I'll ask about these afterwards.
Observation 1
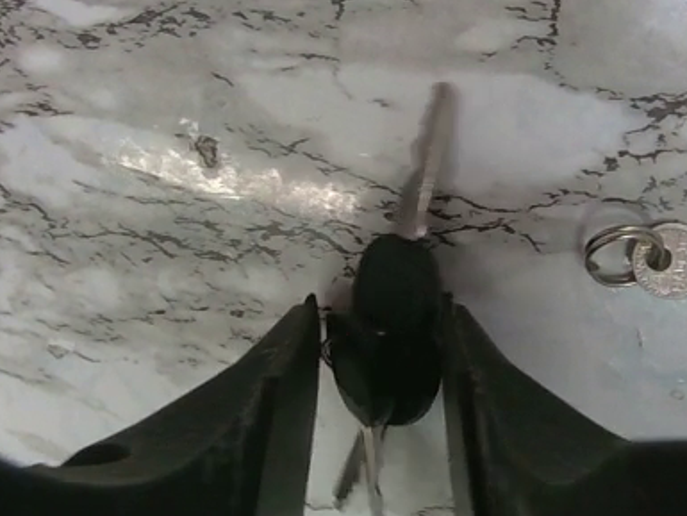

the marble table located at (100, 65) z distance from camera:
0.15 meters
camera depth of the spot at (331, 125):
0.14 meters
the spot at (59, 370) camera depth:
0.19 meters
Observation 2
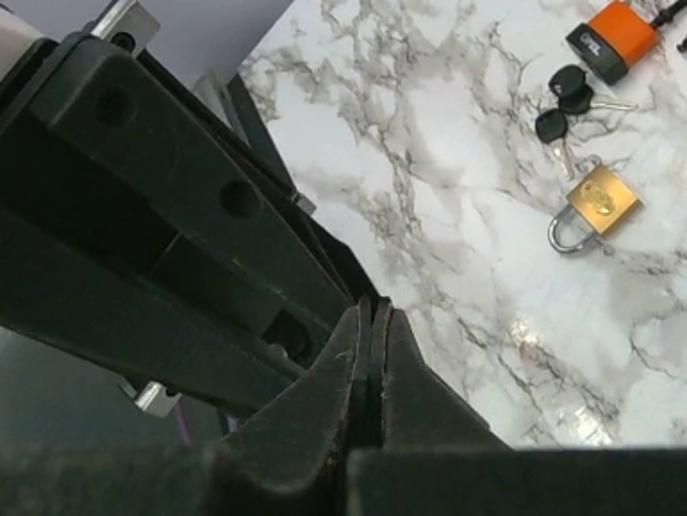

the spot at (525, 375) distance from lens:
0.42 meters
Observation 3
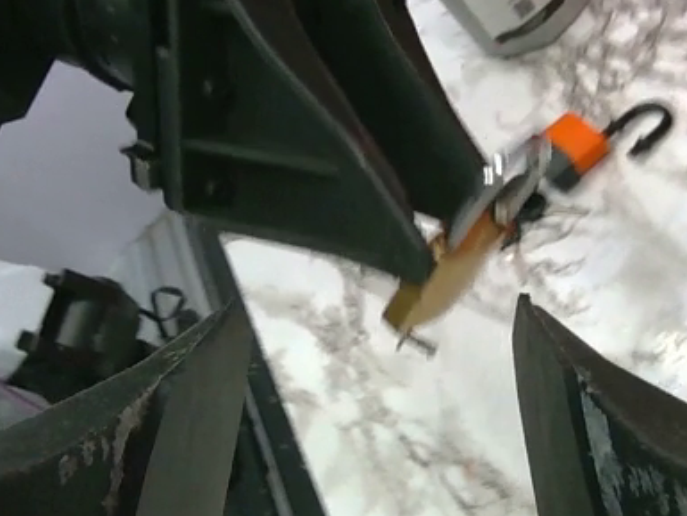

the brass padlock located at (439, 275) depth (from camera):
0.18 meters
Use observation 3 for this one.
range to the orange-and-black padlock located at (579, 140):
0.43 meters
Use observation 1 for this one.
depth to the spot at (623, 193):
0.13 meters
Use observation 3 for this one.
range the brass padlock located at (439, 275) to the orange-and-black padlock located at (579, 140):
0.28 meters
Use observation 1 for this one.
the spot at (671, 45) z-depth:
0.12 meters
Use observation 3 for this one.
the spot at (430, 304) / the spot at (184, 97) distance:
0.09 meters
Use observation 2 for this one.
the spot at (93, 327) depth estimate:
0.16 meters
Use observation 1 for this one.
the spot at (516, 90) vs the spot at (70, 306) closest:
the spot at (516, 90)
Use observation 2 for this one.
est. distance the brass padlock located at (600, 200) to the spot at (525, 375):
0.12 meters
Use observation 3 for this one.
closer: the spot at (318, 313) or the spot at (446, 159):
the spot at (446, 159)
